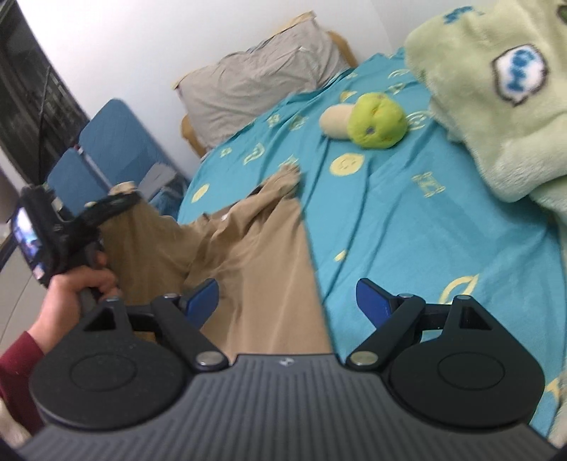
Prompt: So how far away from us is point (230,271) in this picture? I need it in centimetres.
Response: In camera coordinates, point (230,271) has a depth of 38.9 centimetres.

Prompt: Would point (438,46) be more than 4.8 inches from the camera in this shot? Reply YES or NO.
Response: YES

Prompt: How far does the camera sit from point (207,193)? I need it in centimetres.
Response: The camera is separated from point (207,193) by 72.3 centimetres.

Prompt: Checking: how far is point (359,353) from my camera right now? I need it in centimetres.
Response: The camera is separated from point (359,353) by 5.9 centimetres.

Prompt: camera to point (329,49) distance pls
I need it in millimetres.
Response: Point (329,49) has a depth from the camera of 879 millimetres.

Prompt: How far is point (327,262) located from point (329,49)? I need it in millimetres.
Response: The 3D distance between point (327,262) and point (329,49) comes to 925 millimetres.

